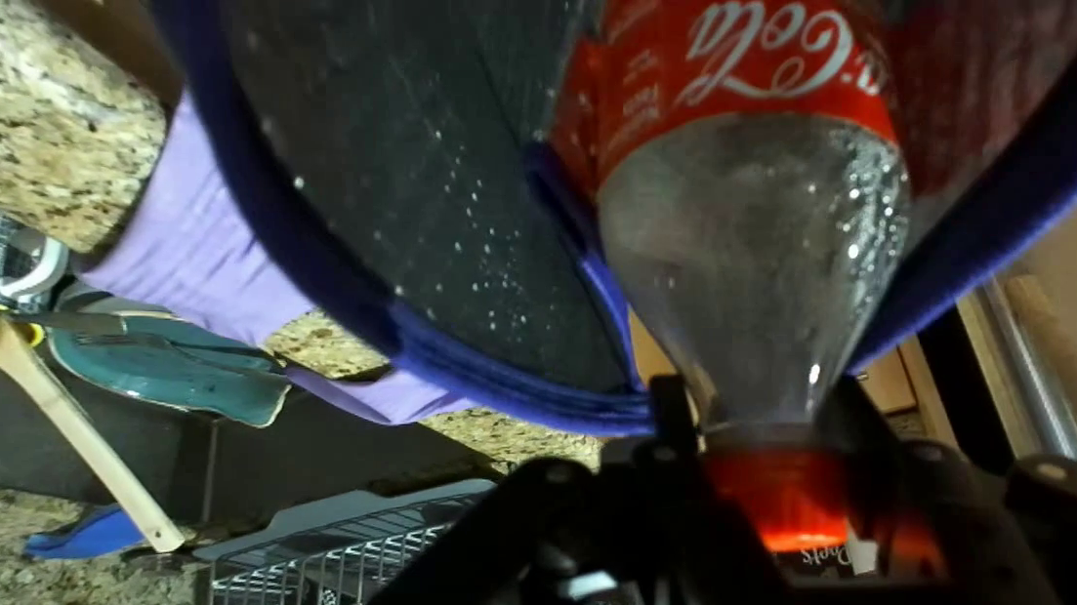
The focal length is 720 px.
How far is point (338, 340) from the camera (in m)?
0.478
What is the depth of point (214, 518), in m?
0.815
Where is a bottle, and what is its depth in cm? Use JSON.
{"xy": [755, 191], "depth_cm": 13.1}
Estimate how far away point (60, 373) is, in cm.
68.7
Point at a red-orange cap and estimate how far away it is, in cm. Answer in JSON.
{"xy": [785, 481], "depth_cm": 13.0}
